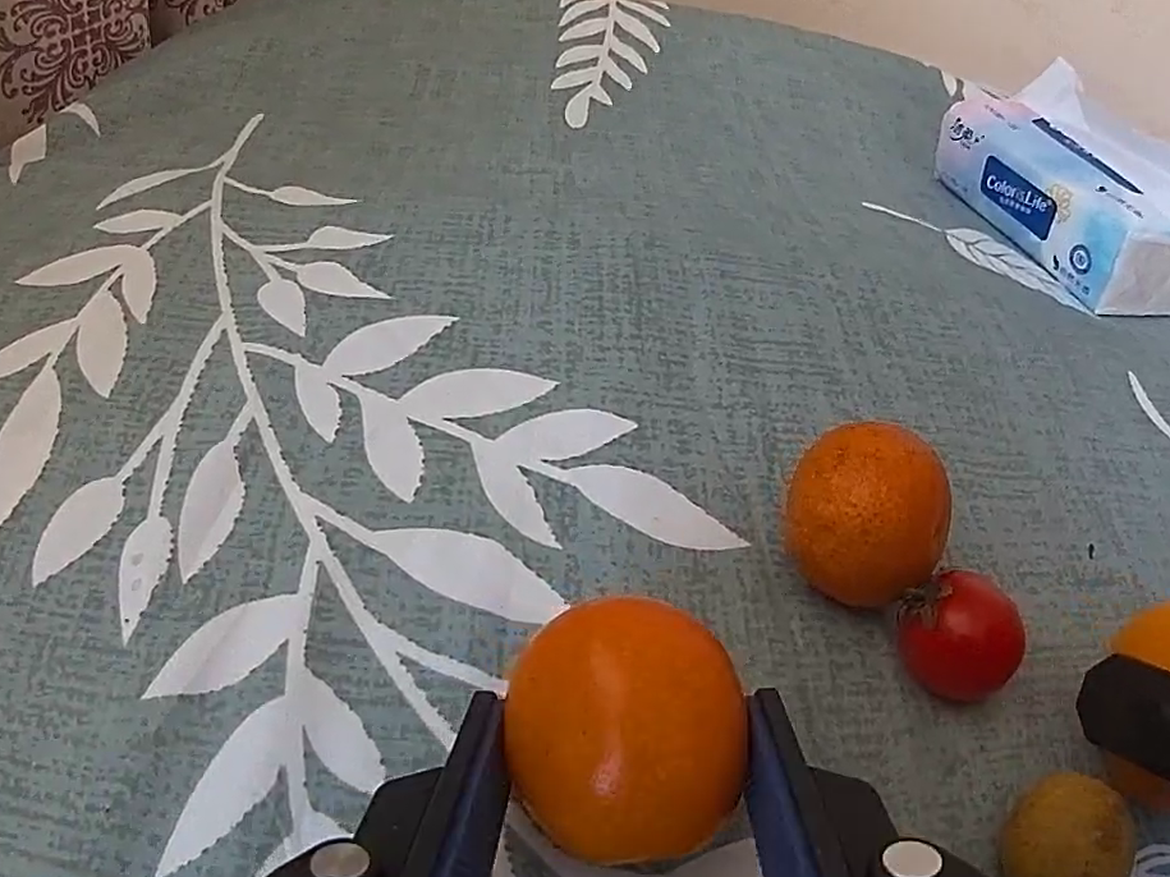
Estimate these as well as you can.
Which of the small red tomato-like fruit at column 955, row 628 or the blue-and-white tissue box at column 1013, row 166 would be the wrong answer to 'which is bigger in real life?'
The small red tomato-like fruit.
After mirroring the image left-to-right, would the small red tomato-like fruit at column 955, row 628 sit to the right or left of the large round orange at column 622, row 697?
Left.
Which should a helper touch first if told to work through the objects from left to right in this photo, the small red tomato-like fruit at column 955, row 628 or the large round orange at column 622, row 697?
The large round orange.
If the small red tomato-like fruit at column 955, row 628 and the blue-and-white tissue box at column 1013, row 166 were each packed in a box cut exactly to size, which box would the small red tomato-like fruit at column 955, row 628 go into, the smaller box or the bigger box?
The smaller box.
